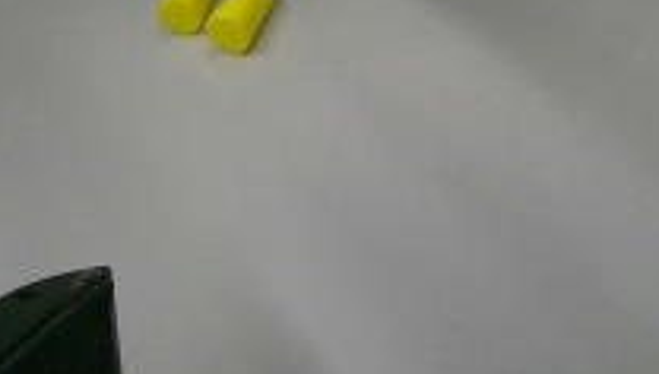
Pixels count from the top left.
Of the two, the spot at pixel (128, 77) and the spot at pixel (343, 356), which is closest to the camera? The spot at pixel (343, 356).
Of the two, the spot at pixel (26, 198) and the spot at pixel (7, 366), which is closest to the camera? The spot at pixel (7, 366).
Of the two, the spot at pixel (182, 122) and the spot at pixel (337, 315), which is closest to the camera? The spot at pixel (337, 315).
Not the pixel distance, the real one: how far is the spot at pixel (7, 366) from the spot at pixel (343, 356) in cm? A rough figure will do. 8 cm.
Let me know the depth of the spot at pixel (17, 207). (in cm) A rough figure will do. 18 cm.
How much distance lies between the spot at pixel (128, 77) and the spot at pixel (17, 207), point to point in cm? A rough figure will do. 5 cm.
